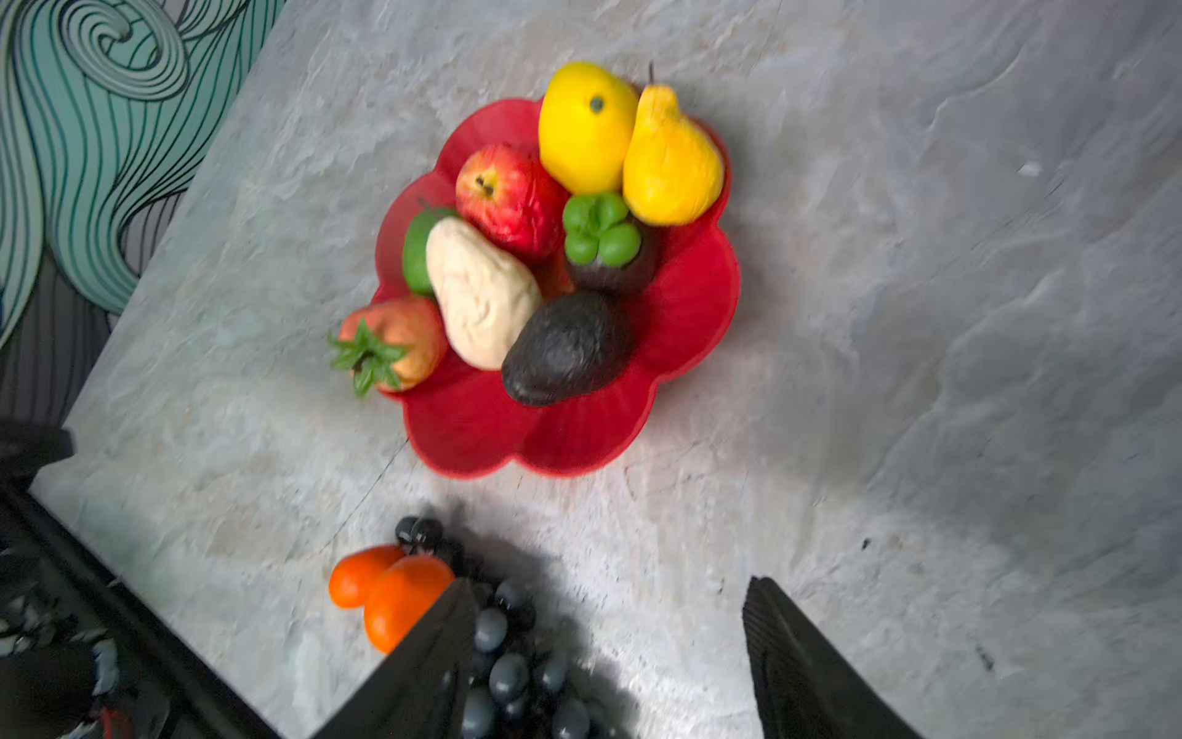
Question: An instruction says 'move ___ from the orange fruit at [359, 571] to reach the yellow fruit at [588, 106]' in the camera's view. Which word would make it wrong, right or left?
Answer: Left

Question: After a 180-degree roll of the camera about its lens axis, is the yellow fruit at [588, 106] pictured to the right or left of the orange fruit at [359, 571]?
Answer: Left

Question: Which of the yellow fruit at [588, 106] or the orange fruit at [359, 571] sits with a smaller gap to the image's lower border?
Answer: The orange fruit

